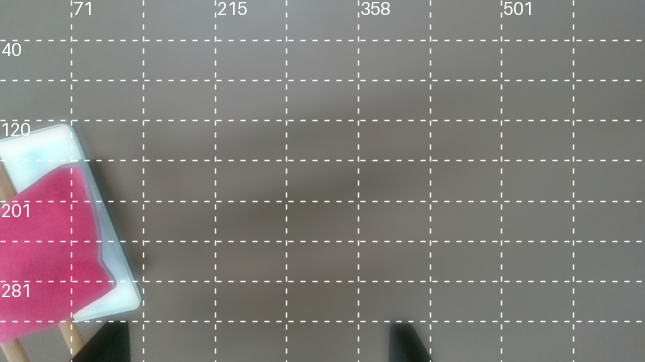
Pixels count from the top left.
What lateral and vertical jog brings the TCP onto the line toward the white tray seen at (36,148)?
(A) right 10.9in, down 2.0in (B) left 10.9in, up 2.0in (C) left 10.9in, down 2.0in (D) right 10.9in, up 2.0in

B

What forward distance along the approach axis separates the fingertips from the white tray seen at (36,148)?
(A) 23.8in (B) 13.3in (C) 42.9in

B

